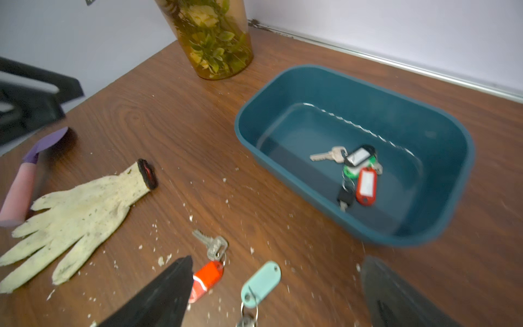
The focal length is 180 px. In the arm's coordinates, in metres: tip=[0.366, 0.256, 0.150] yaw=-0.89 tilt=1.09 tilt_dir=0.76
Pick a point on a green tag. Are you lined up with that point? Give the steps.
Green tag: pixel (264, 281)
Spot straight below the gripper: (286, 288)
Error right in the image ≈ -0.024 m
Error up in the image ≈ 0.007 m
Image right, in the arm's axes = (cos(yaw), sin(yaw)) = (cos(-0.89), sin(-0.89)) = (0.629, -0.777)
Image up, in the arm's axes = (-sin(yaw), cos(yaw)) = (0.777, 0.629)
Move = error right × image right + error up × image up = -0.024 × (0.629, -0.777) + 0.007 × (0.777, 0.629) = (-0.010, 0.023) m
New position = tip + move = (0.366, 0.256) + (-0.010, 0.023) = (0.356, 0.279) m
Distance to move = √((-0.010)² + 0.023²) = 0.025 m
Lined up (within 0.02 m)? 0.025 ≥ 0.02, so no
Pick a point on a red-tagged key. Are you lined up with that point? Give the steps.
Red-tagged key: pixel (207, 276)
Spot straight below the gripper: (286, 288)
Error right in the image ≈ -0.091 m
Error up in the image ≈ 0.010 m
Image right, in the arm's axes = (cos(yaw), sin(yaw)) = (cos(-0.89), sin(-0.89)) = (0.629, -0.777)
Image up, in the arm's axes = (-sin(yaw), cos(yaw)) = (0.777, 0.629)
Move = error right × image right + error up × image up = -0.091 × (0.629, -0.777) + 0.010 × (0.777, 0.629) = (-0.049, 0.077) m
New position = tip + move = (0.366, 0.256) + (-0.049, 0.077) = (0.317, 0.333) m
Distance to move = √((-0.049)² + 0.077²) = 0.091 m
Lined up (within 0.02 m)? 0.091 ≥ 0.02, so no
